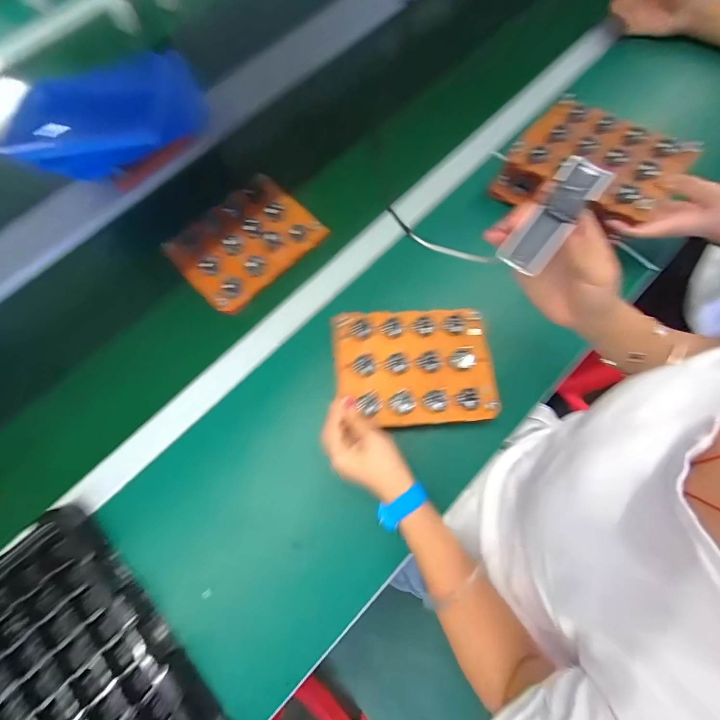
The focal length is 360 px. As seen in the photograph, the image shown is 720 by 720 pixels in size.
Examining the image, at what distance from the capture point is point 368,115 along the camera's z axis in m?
1.28

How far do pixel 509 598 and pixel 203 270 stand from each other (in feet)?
1.72

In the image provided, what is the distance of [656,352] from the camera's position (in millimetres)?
339

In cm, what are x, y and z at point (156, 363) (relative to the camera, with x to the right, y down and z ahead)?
(-42.6, 0.8, 76.2)

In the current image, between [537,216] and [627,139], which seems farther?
[627,139]

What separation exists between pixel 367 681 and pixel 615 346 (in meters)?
1.11

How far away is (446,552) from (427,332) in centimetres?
25.0

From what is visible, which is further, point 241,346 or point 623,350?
point 241,346

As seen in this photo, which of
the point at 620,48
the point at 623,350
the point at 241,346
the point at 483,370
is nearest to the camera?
the point at 623,350

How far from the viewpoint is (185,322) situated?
0.77 metres

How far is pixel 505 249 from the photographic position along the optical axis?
275 millimetres

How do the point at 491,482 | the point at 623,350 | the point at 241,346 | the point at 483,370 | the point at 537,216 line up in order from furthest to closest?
the point at 241,346, the point at 483,370, the point at 491,482, the point at 623,350, the point at 537,216

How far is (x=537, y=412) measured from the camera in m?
0.49

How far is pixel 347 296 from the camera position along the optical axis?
47.4cm

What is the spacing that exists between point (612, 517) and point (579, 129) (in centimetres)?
51.6

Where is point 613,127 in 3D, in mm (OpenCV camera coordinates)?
(339, -311, 487)

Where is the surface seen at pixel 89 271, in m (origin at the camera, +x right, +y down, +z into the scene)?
(-0.477, -0.157, 0.643)

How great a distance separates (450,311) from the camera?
18.87 inches

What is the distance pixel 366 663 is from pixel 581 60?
146.8 cm

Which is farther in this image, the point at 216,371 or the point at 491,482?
the point at 216,371

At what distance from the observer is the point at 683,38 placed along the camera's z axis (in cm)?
62.0

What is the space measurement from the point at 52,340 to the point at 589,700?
832 mm

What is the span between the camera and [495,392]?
1.434 ft
